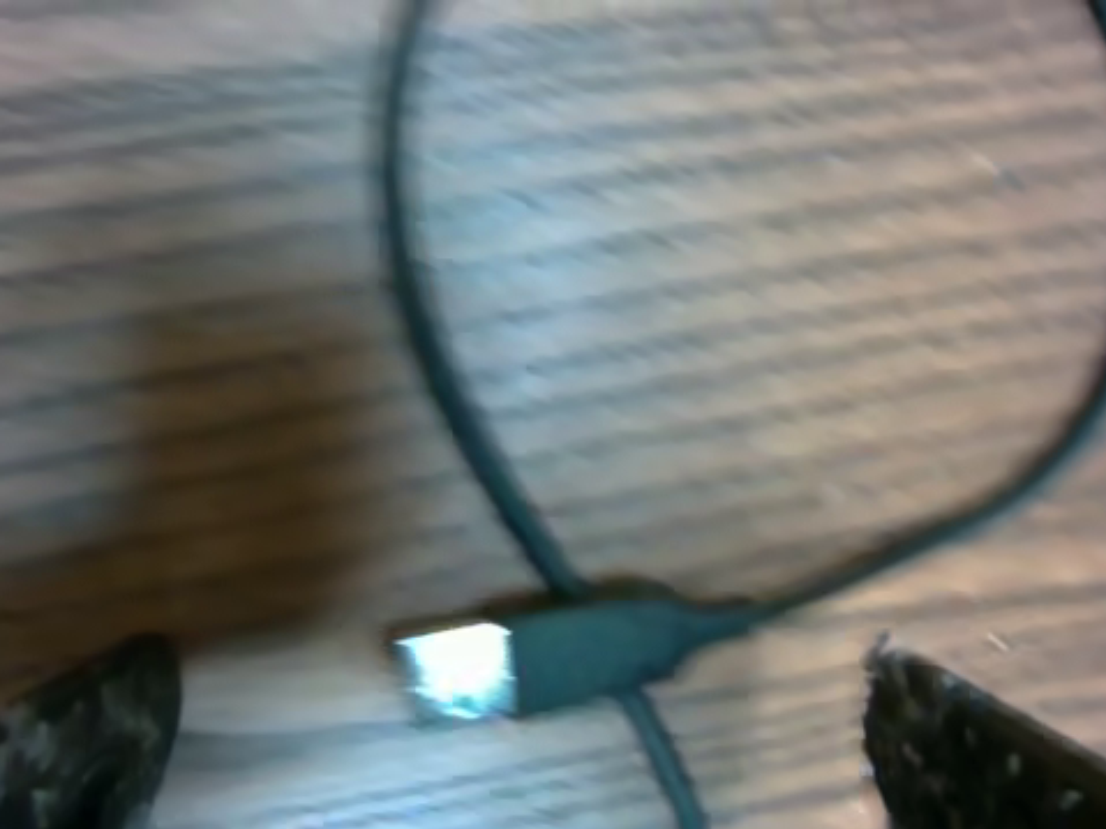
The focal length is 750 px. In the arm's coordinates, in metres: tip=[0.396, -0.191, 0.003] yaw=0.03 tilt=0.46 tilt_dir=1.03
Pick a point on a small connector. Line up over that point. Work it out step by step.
Small connector: at (518, 666)
Going straight down, the gripper lands at: (498, 642)
Error right in the image ≈ 0.003 m
Error up in the image ≈ -0.003 m
Image right, in the arm's axes = (cos(yaw), sin(yaw)) = (cos(0.03), sin(0.03)) = (1.000, 0.030)
Image up, in the arm's axes = (-sin(yaw), cos(yaw)) = (-0.030, 1.000)
Move = error right × image right + error up × image up = 0.003 × (1.000, 0.030) + (-0.003) × (-0.030, 1.000) = (0.003, -0.003) m
Goal = tip + move = (0.396, -0.191) + (0.003, -0.003) = (0.399, -0.194) m
Length of the move = √(0.003² + (-0.003)²) = 0.004 m
Already lined up (within 0.02 m)? 0.004 < 0.02, so yes
